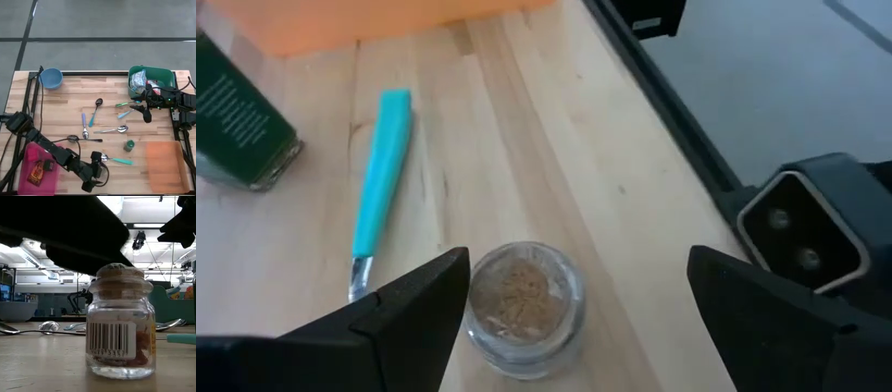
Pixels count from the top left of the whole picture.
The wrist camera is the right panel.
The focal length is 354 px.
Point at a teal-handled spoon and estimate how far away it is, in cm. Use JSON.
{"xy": [382, 163], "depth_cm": 18.8}
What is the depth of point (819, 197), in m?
0.121
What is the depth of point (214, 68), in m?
0.156
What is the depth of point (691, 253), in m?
0.107
